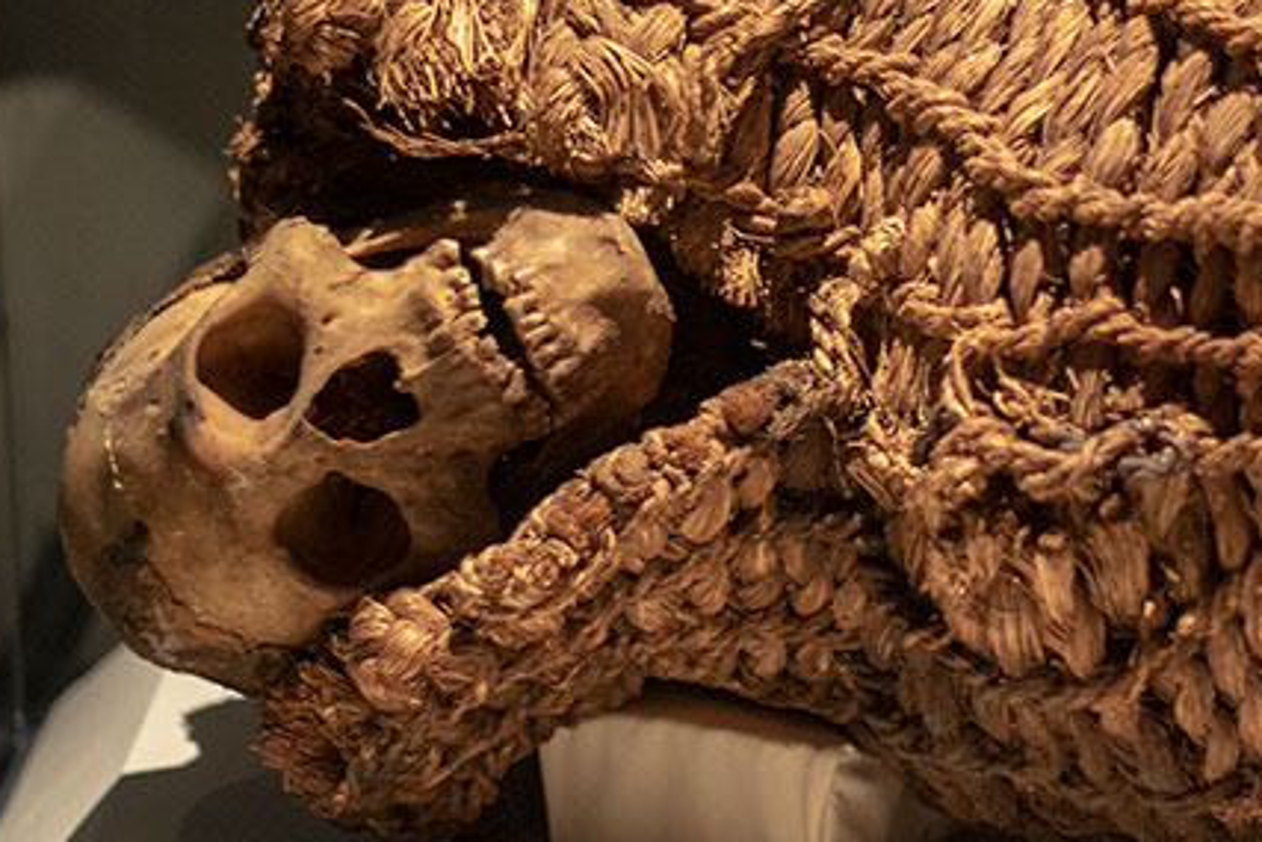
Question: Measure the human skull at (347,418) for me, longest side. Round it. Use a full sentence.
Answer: A ruler laid along the human skull at (347,418) would read about 19 cm.

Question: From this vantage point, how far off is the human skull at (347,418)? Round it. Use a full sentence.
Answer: From where the picture was taken, the human skull at (347,418) is about 106 cm away.

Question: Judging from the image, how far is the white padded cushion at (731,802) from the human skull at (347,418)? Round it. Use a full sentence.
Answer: distance from the white padded cushion at (731,802) to the human skull at (347,418) is roughly 17 cm

